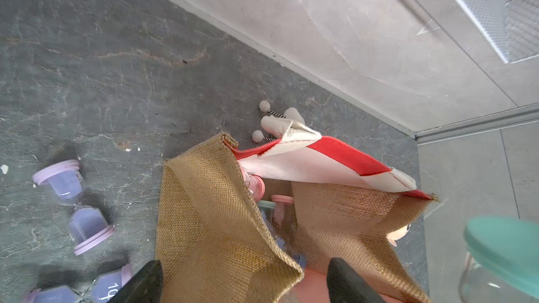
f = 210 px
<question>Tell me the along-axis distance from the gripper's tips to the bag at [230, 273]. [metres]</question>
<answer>0.051</answer>
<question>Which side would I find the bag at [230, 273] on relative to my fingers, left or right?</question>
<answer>left</answer>
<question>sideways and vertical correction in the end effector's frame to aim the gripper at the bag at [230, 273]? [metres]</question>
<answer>left: 0.012; down: 0.071</answer>
